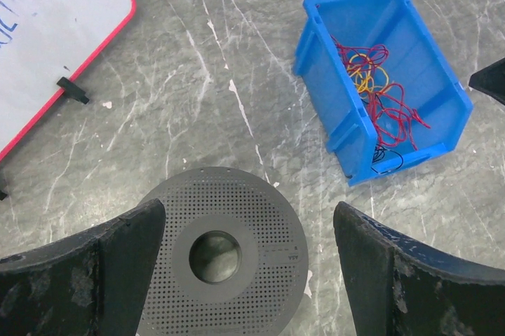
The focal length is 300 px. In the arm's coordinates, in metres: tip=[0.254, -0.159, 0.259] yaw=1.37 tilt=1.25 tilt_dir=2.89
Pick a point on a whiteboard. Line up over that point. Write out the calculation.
Whiteboard: pixel (35, 40)
Going straight down, the gripper lands at: (225, 251)
Error right in the picture ≈ -0.239 m
Error up in the picture ≈ 0.227 m
Picture right, in the arm's axes = (cos(yaw), sin(yaw)) = (cos(1.37), sin(1.37)) = (0.199, 0.980)
Picture up, in the arm's axes = (-sin(yaw), cos(yaw)) = (-0.980, 0.199)
Move = error right × picture right + error up × picture up = -0.239 × (0.199, 0.980) + 0.227 × (-0.980, 0.199) = (-0.270, -0.189) m
New position = tip + move = (0.254, -0.159) + (-0.270, -0.189) = (-0.016, -0.348) m
Distance to move = √((-0.270)² + (-0.189)²) = 0.330 m
Lined up before moving (within 0.02 m)? 0.330 ≥ 0.02, so no
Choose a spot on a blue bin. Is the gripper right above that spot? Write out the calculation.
Blue bin: pixel (365, 22)
Going straight down, the gripper lands at: (225, 251)
Error right in the picture ≈ 0.184 m
Error up in the picture ≈ 0.325 m
Picture right, in the arm's axes = (cos(yaw), sin(yaw)) = (cos(1.37), sin(1.37)) = (0.199, 0.980)
Picture up, in the arm's axes = (-sin(yaw), cos(yaw)) = (-0.980, 0.199)
Move = error right × picture right + error up × picture up = 0.184 × (0.199, 0.980) + 0.325 × (-0.980, 0.199) = (-0.282, 0.245) m
New position = tip + move = (0.254, -0.159) + (-0.282, 0.245) = (-0.028, 0.086) m
Distance to move = √((-0.282)² + 0.245²) = 0.374 m
Lined up (within 0.02 m)? 0.374 ≥ 0.02, so no
